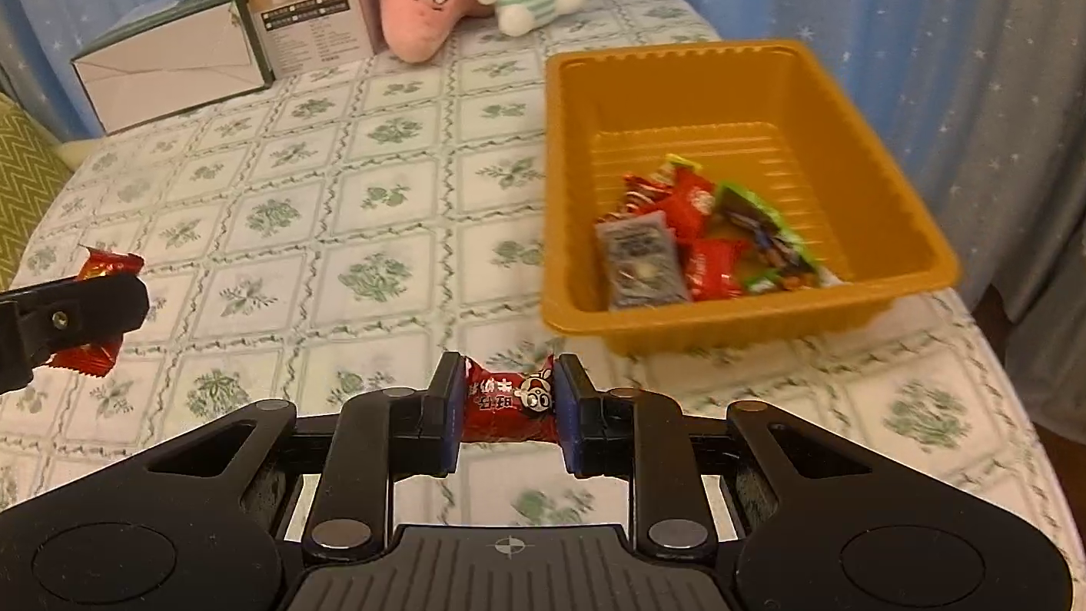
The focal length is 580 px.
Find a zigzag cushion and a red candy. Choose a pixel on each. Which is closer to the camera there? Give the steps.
Zigzag cushion: at (21, 165), depth ≈ 96.8 cm
Red candy: at (508, 404), depth ≈ 12.6 cm
Depths: 12.6 < 96.8
Closer: red candy
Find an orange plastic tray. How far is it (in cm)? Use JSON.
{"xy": [764, 120], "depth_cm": 43.7}
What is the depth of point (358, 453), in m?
0.075
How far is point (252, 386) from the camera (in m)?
0.326
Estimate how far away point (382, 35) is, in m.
0.671
